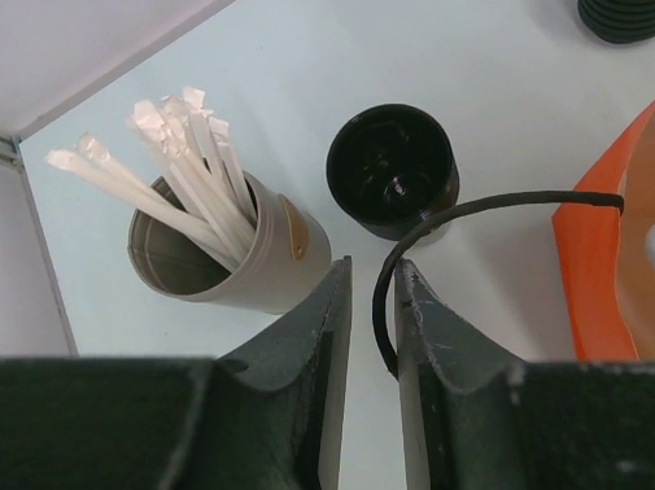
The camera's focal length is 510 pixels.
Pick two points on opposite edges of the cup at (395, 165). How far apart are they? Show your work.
True size ≈ 8.8 cm
Edges: (338, 202), (445, 134)
Size in pixels = √((445 - 338)² + (202 - 134)²) = 127 px
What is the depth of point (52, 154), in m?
0.314
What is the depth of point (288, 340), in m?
0.085
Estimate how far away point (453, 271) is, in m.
0.461
